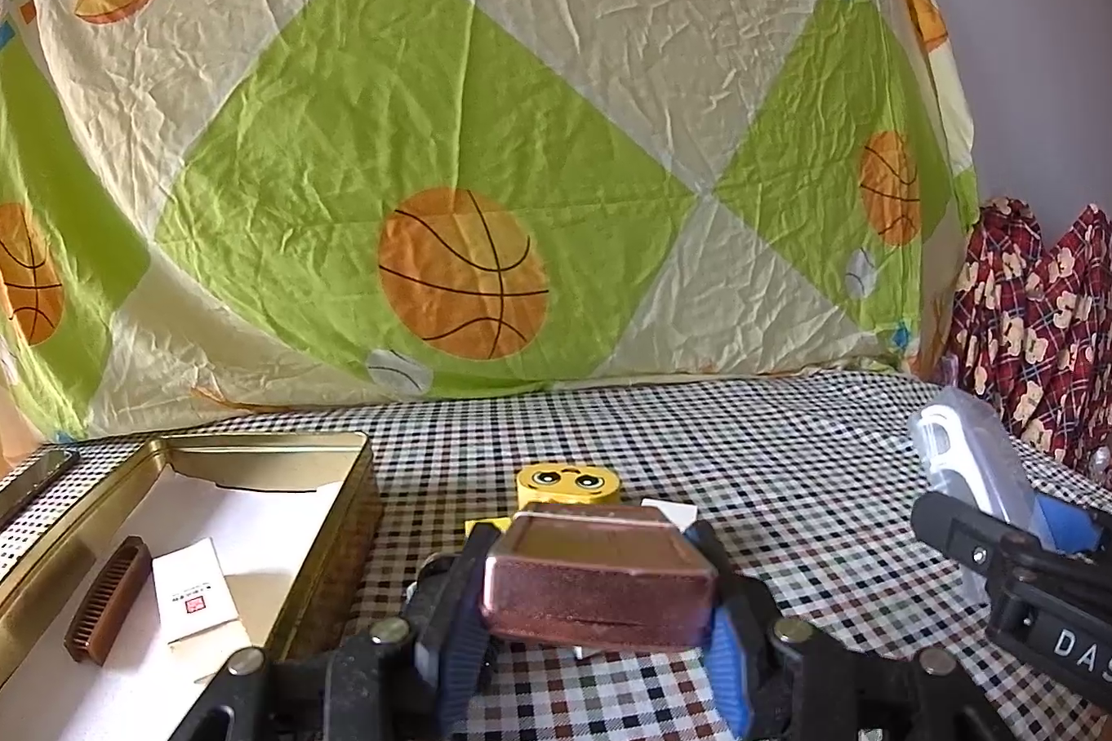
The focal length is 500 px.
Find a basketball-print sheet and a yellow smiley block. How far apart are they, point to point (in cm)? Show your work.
Basketball-print sheet: at (300, 128), depth ≈ 32.1 cm
Yellow smiley block: at (544, 482), depth ≈ 29.3 cm
Gap in the image plane ≈ 35.6 cm
Depth gap = 32.1 − 29.3 = 2.8 cm
Straight-line distance = √(gap in the image plane² + depth gap²) = √(35.6² + 2.8²) = 35.7 cm
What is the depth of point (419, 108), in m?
0.35
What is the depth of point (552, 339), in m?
0.47
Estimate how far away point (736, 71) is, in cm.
42.6
